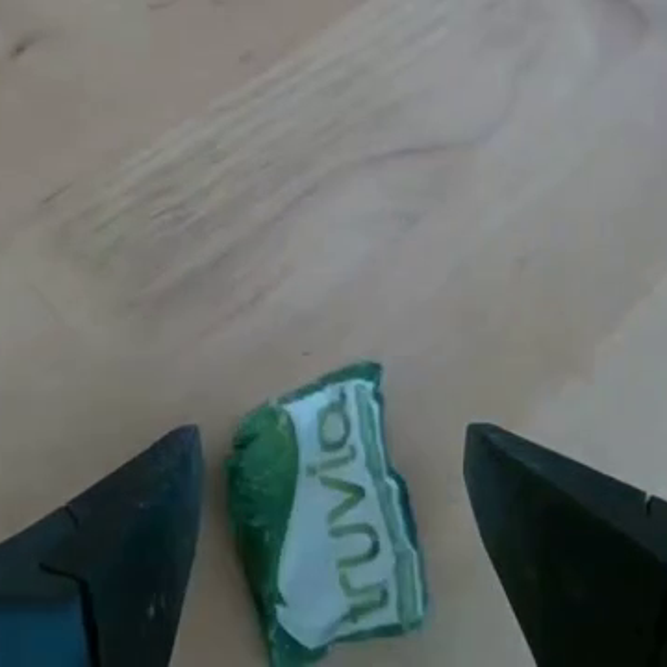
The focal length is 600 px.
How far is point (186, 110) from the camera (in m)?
0.115
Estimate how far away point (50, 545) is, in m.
0.064
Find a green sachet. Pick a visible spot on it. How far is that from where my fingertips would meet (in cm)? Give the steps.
Where the fingertips would meet: pixel (329, 444), depth ≈ 11.0 cm
Green sachet: pixel (325, 527), depth ≈ 9.8 cm
Forward = object depth - fingertip depth = 9.8 - 11.0 = -1.2 cm
Right of the fingertips ≈ -0.2 cm
Down from the fingertips ≈ 1.2 cm
Distance = √(forward² + right² + down²) = √((-1.2)² + (-0.2)² + 1.2²) = 1.7 cm
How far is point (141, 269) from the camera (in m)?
0.108
